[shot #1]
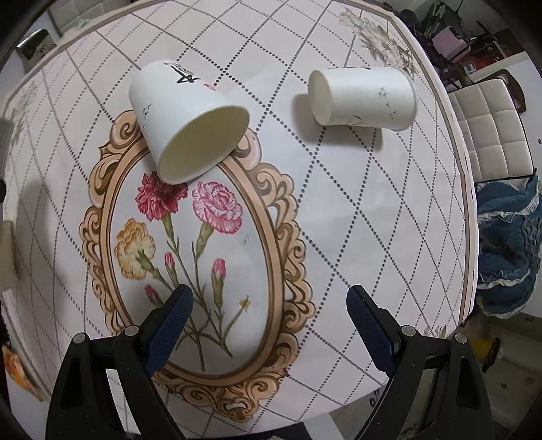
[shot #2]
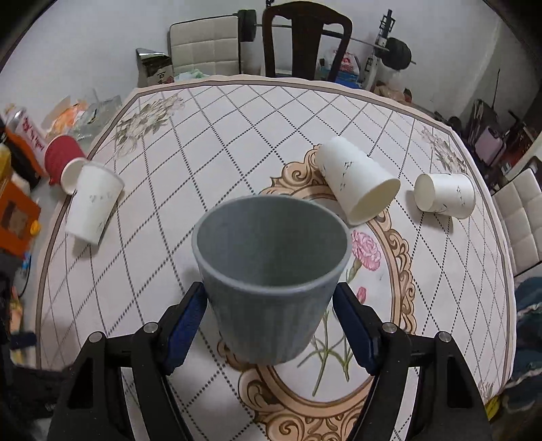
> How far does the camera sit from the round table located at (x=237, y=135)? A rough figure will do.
Approx. 285 mm
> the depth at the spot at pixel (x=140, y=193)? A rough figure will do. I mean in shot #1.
Approx. 156 mm
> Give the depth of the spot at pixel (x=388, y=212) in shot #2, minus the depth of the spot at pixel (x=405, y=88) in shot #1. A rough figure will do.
119 mm
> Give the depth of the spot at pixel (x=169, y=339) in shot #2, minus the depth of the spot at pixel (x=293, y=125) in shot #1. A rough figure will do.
-112 mm
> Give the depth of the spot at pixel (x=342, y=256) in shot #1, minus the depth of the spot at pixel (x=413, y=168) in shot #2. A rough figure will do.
-92 mm
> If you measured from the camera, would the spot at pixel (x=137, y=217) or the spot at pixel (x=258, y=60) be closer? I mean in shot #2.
The spot at pixel (x=137, y=217)
